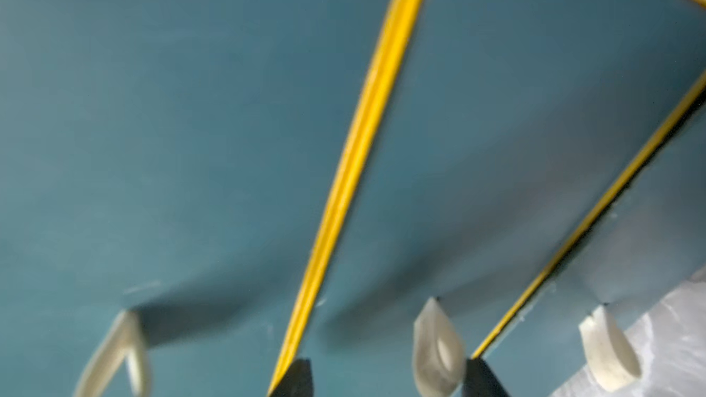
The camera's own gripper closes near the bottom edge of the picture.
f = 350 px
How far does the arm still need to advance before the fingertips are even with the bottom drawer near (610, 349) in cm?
1.8cm.
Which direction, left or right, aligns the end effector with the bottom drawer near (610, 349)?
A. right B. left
A
